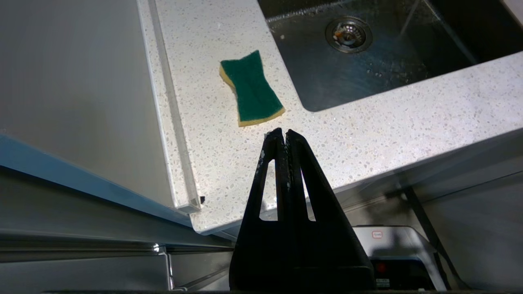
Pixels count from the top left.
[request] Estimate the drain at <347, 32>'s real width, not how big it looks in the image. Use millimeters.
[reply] 106 millimeters
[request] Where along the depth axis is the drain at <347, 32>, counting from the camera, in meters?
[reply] 0.629 meters
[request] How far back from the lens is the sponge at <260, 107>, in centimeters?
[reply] 31.6 centimeters
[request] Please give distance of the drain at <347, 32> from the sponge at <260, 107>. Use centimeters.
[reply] 43.9 centimeters
